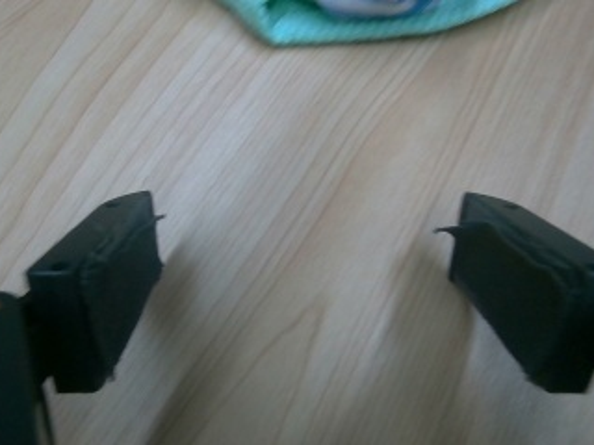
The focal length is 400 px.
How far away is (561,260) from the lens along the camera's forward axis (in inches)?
2.60

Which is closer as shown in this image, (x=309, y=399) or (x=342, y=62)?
(x=309, y=399)

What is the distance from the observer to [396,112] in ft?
0.413

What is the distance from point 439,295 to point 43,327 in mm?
88

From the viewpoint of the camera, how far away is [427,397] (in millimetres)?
96

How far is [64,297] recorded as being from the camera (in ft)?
0.196

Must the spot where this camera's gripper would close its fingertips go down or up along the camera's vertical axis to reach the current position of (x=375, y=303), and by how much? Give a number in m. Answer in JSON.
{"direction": "down", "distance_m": 0.019}

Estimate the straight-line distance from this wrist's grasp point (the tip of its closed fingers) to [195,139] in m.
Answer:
0.044

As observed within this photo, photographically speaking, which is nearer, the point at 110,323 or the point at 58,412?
the point at 110,323

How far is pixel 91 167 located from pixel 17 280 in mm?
36

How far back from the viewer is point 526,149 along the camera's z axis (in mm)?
123

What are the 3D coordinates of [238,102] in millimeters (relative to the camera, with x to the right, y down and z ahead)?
(-18, -37, 125)

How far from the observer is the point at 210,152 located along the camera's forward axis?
0.118m

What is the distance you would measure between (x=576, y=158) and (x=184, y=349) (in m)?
0.124

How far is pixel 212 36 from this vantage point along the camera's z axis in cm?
13.5

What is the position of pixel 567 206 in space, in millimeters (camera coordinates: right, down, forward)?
(76, -4, 117)

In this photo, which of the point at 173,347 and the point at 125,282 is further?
the point at 173,347

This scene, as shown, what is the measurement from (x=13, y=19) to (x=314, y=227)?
0.129m

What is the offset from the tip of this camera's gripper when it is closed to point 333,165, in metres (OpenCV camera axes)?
(0.006, -0.018, 0.006)

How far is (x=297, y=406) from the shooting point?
0.094m

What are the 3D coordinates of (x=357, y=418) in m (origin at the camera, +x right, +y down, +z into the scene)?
(0.014, 0.045, 0.094)

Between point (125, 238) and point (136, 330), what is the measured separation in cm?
3.5

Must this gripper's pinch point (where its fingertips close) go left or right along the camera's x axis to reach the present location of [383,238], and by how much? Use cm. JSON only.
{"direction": "right", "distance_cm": 1.9}

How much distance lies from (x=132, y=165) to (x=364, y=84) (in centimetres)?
7.6

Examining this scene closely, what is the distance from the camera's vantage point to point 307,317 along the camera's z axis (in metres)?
0.101

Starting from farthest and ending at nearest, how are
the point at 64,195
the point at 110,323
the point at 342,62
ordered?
the point at 342,62 → the point at 64,195 → the point at 110,323

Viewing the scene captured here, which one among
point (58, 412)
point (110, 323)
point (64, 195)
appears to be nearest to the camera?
point (110, 323)
